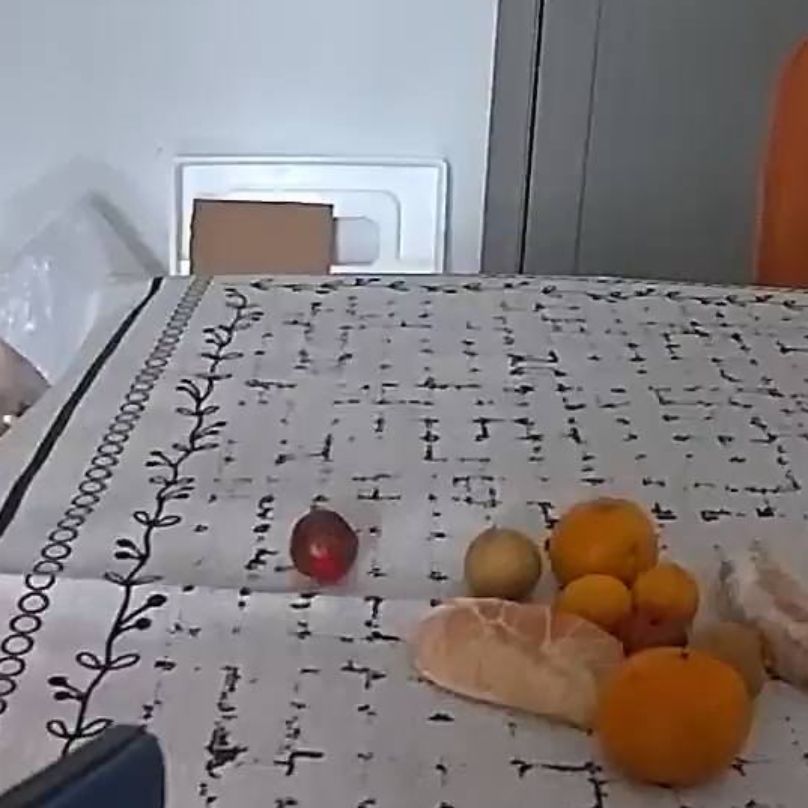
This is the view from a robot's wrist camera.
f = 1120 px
Of the small orange at pixel (671,724) and the dark red fruit at pixel (321,540), the camera is closer to the small orange.
The range from the camera to the yellow-green fruit at pixel (504,568) is 383 millimetres.
The true width of the small orange at pixel (671,724) is 45 millimetres.
